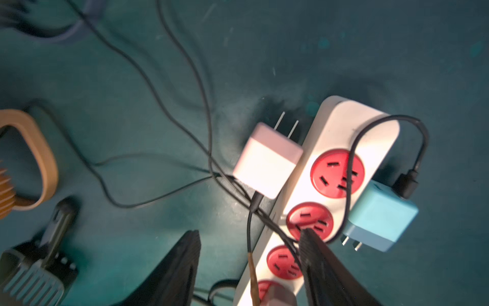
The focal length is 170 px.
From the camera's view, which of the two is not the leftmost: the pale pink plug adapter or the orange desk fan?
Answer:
The pale pink plug adapter
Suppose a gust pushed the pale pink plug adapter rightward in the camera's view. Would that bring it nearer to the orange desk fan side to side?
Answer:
No
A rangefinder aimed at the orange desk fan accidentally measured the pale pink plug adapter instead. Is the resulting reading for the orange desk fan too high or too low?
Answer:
Too low
